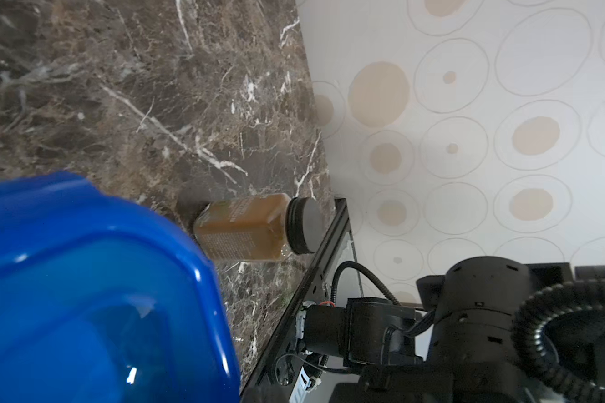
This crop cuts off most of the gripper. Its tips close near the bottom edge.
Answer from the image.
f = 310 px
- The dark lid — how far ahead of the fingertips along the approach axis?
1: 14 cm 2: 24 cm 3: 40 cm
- 1: 14 cm
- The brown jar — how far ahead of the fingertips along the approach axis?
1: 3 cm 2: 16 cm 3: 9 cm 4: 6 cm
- 2: 16 cm
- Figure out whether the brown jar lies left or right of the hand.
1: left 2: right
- 1: left
